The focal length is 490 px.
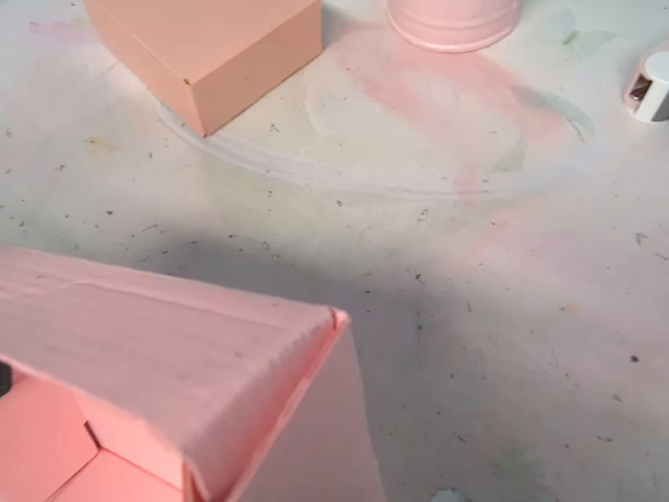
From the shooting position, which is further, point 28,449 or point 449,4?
point 449,4

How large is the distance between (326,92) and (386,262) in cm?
12.9

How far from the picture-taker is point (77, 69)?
36.8 cm

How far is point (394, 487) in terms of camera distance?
0.212 m

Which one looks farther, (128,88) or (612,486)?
(128,88)

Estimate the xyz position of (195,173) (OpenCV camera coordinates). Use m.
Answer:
(-0.089, -0.045, 0.308)

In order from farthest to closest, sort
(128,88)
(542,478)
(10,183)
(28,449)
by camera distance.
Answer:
1. (128,88)
2. (10,183)
3. (542,478)
4. (28,449)

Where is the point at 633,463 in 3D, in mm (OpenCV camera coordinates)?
(125, 84, 213)

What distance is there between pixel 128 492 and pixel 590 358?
215mm

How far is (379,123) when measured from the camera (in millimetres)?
317

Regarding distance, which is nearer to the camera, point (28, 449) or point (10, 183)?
point (28, 449)

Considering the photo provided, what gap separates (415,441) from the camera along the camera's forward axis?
0.222 metres

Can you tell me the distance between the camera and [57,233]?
0.292m

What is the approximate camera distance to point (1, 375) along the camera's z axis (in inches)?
6.70

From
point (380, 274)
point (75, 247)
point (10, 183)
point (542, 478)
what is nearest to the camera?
point (542, 478)

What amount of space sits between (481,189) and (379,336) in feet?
0.339

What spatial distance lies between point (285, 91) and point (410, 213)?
4.94 inches

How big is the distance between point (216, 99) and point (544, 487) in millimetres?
261

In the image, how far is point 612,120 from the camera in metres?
0.306

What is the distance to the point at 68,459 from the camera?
0.669ft

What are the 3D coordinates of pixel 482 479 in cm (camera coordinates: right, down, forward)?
(6.3, 9.2, 21.3)

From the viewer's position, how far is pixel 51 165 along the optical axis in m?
0.321

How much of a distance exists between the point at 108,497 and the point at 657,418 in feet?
0.785
